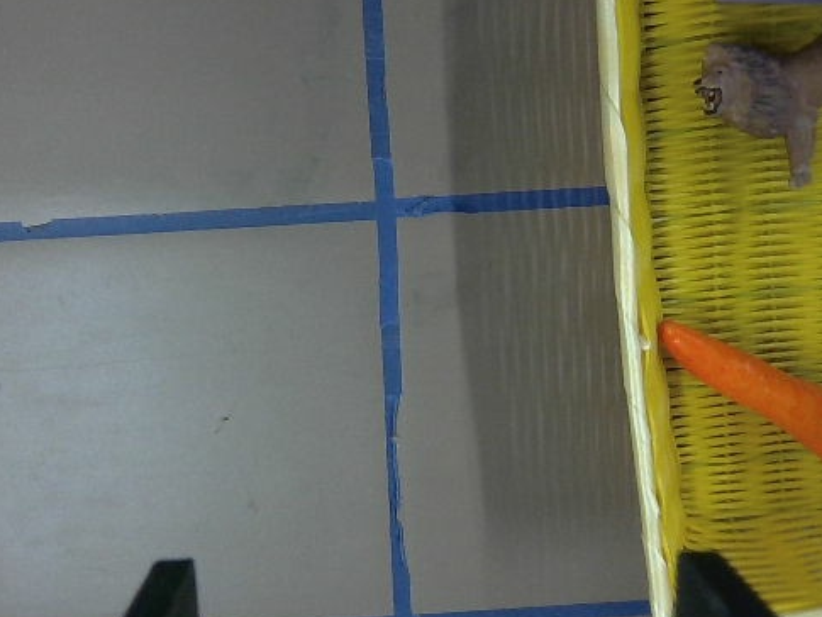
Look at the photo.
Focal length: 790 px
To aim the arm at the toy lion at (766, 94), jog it 16.8 centimeters to the right and 12.7 centimeters up.
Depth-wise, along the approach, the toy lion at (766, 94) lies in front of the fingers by 21.9 centimeters.
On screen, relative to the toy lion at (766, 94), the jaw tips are lower.
